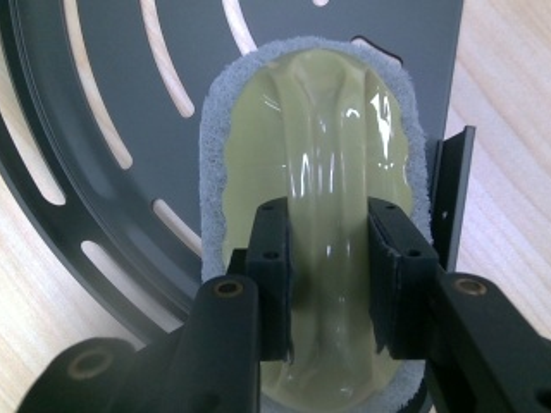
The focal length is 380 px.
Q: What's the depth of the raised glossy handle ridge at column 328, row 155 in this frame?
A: ~3.6 in
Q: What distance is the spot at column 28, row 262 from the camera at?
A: ~7.9 in
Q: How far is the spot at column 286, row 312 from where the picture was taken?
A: ~3.1 in
